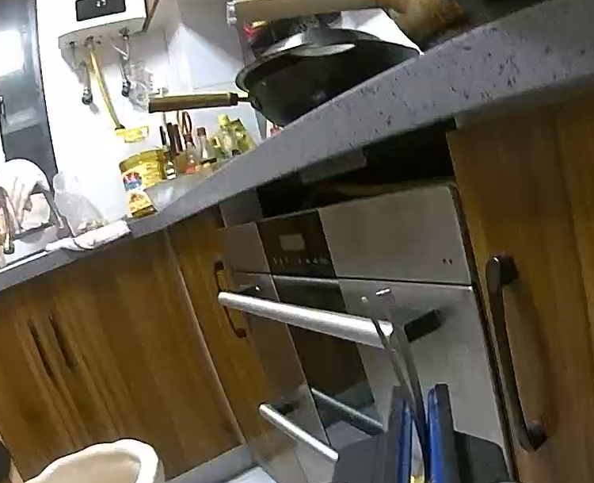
Query: Under 81 centimeters from the camera, point column 172, row 426?
Result: no
Query: Next: point column 80, row 316 or point column 133, row 69, which is closer to the camera?
Result: point column 80, row 316
Query: which one closer to camera, point column 187, row 415 or point column 68, row 106?
Result: point column 187, row 415
Query: I want to know how far point column 589, row 94 is from the camera. Give it in centimeters. Digits only.
Result: 21
